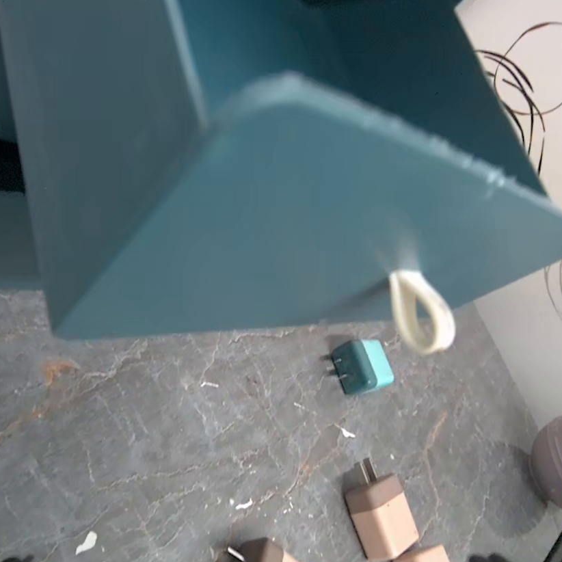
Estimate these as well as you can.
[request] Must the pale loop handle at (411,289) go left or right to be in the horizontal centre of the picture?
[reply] left
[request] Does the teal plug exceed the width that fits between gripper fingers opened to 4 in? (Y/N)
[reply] N
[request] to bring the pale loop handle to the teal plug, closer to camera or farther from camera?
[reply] farther
